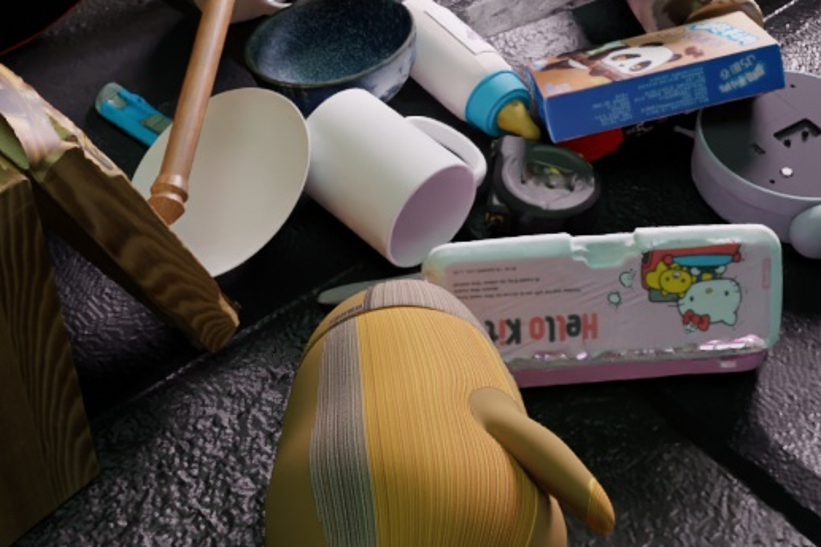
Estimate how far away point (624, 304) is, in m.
0.769
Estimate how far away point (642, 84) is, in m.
0.925
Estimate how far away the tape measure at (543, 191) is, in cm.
90.7
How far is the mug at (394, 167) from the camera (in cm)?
90.2
